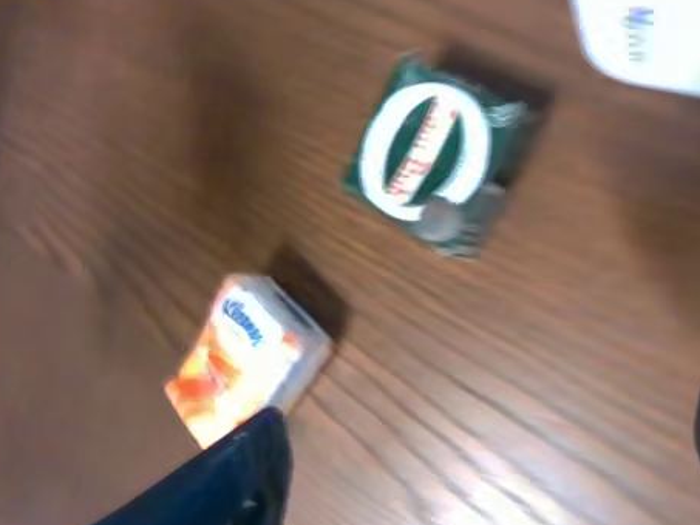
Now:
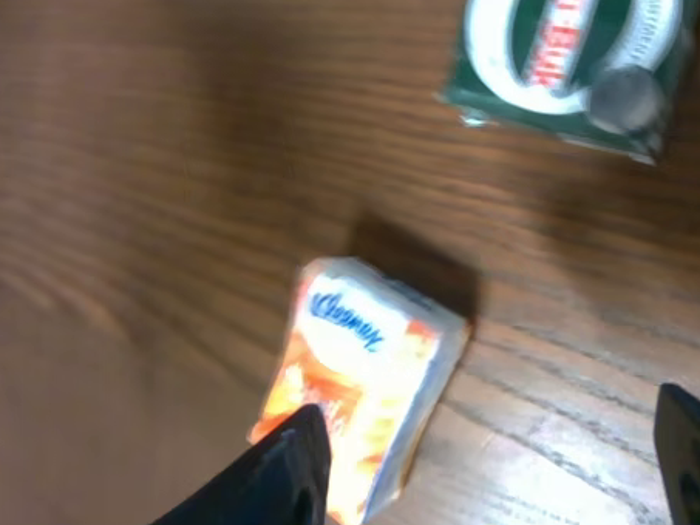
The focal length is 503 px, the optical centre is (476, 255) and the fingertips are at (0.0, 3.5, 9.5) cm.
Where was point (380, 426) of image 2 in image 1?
[249, 400]
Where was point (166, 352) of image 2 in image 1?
[122, 308]
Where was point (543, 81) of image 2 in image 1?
[397, 193]
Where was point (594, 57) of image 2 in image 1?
[432, 185]
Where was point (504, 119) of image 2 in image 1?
[374, 210]
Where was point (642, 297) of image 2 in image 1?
[449, 353]
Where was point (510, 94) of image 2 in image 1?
[376, 198]
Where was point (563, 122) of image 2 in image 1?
[402, 225]
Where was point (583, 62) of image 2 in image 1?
[424, 187]
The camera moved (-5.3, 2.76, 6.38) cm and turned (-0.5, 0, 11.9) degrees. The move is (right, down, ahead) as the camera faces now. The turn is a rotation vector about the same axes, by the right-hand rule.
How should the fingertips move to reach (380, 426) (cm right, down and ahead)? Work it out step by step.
In image 1: (249, 400)
Lens distortion: small
Corrected for the turn = (249, 400) rotated by (0.5, 0, -11.9) degrees = (284, 439)
Shift in x = 284 - 380 = -96 px
Pixels from centre = 284 - 476 = -192 px
Depth = (focal length * move right - pixels from centre * move ahead) / shift = (503 * (-5.3) - (-192) * 6.38) / (-96) = (-2665.9 - (-1224.96)) / (-96) = -1440.94 / (-96) = 15.0 cm
Right of the camera = (x - centre x) * depth / focal length = (380 - 476) * 15.0 / 503 = -2.9 cm
Down from the camera = (y - centre y) * depth / focal length = (426 - 255) * 15.0 / 503 = 5.1 cm
Offset = (right, down, depth) - fingertips = (-2.9, 5.1, 15.0) - (0.0, 3.5, 9.5) = (-2.9, 1.6, 5.5) cm
Is that point where the fingertips would close? no
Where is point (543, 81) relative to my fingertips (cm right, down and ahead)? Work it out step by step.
In image 1: (397, 193)
Lens distortion: small
Corrected for the turn = (397, 193) rotated by (0.5, 0, -11.9) degrees = (385, 206)
Shift in x = 385 - 543 = -158 px
Pixels from centre = 385 - 476 = -91 px
Depth = (focal length * move right - pixels from centre * move ahead) / shift = (503 * (-5.3) - (-91) * 6.38) / (-158) = (-2665.9 - (-580.58)) / (-158) = -2085.32 / (-158) = 13.2 cm
Right of the camera = (x - centre x) * depth / focal length = (543 - 476) * 13.2 / 503 = 1.8 cm
Down from the camera = (y - centre y) * depth / focal length = (81 - 255) * 13.2 / 503 = -4.6 cm
Offset = (right, down, depth) - fingertips = (1.8, -4.6, 13.2) - (0.0, 3.5, 9.5) = (1.8, -8.1, 3.7) cm
Is that point where the fingertips would close? no
